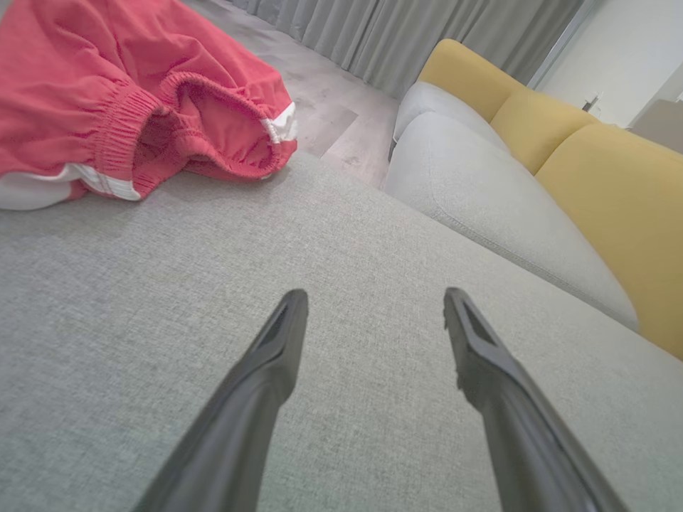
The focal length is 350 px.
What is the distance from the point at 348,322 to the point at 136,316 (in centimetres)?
11.3

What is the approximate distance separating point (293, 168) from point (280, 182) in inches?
1.93

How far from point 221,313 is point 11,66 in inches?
6.35

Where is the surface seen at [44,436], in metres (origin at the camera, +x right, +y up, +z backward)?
(-0.108, -0.066, -0.127)

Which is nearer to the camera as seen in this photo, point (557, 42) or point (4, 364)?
point (4, 364)

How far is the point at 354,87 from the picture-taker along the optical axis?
114.81 inches

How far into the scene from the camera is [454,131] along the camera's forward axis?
118.6cm

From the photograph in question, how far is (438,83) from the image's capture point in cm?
256.1

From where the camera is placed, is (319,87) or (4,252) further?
(319,87)

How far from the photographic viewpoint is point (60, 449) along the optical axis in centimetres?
12.6

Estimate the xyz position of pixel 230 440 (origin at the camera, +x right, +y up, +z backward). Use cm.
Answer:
(-1.9, -3.2, -6.1)

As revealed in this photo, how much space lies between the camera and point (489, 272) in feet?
1.214

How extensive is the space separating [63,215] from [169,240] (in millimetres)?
54

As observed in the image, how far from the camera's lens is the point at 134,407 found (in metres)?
0.144

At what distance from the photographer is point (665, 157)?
913mm

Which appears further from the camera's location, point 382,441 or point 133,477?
point 382,441

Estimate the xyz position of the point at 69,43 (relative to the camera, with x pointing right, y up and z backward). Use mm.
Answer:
(-154, 120, -207)

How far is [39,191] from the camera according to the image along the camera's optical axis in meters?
0.189

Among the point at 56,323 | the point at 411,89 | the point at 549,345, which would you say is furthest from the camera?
the point at 411,89

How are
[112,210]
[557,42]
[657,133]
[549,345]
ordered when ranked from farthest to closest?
1. [557,42]
2. [657,133]
3. [549,345]
4. [112,210]

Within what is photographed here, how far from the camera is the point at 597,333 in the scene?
36.8 centimetres

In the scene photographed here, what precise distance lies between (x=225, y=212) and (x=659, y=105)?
6.606ft

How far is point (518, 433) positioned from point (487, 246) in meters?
0.605
